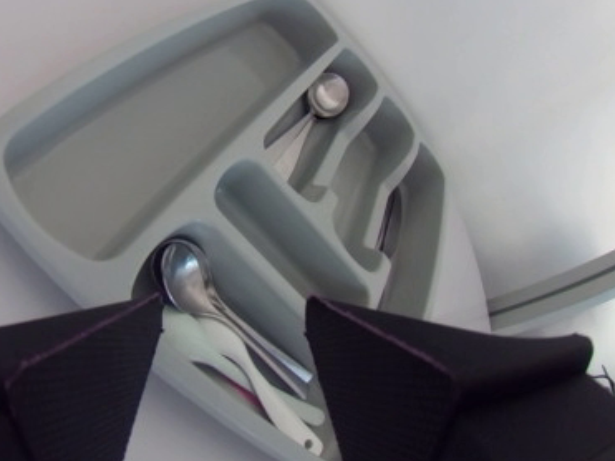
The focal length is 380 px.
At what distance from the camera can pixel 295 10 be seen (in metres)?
0.346

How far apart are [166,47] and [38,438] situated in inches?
8.70

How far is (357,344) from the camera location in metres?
0.086

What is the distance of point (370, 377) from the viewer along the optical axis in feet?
0.262

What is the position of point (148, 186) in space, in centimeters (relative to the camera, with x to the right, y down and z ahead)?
(-8.9, -2.4, 19.7)

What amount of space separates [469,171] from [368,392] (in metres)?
0.691

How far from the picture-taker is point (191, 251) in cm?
17.8

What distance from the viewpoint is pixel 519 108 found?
22.38 inches

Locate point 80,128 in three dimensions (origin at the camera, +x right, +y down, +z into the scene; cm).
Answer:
(-12.3, -5.6, 17.4)

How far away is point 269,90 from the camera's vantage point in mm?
314

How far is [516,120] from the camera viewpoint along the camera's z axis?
585 mm

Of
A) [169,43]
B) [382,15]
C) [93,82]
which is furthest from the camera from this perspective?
[382,15]

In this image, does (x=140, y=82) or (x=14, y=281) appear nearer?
(x=14, y=281)

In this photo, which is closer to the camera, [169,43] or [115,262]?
[115,262]

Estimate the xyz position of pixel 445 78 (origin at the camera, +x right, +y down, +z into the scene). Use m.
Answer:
(0.245, -0.251, 0.581)

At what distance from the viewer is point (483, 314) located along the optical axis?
21.48 inches

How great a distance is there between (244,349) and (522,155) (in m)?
0.648

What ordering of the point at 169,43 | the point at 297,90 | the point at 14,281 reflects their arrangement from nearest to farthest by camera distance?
the point at 14,281, the point at 169,43, the point at 297,90

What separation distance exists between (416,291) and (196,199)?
0.211 m

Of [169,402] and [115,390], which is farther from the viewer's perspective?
[169,402]

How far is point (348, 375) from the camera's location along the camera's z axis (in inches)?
3.55

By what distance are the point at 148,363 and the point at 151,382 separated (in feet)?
0.249

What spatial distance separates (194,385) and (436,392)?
124 millimetres
